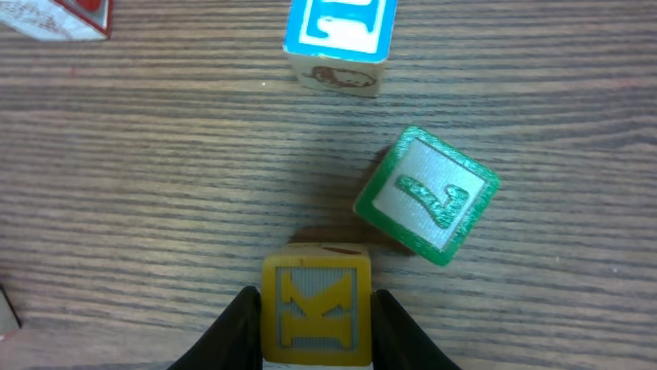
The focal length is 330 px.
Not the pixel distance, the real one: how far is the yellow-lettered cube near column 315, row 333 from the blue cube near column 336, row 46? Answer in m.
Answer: 0.078 m.
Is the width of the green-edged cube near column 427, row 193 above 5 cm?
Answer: No.
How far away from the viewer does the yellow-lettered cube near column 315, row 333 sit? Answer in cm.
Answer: 8.5 cm.
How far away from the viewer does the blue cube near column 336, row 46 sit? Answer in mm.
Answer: 94 mm.
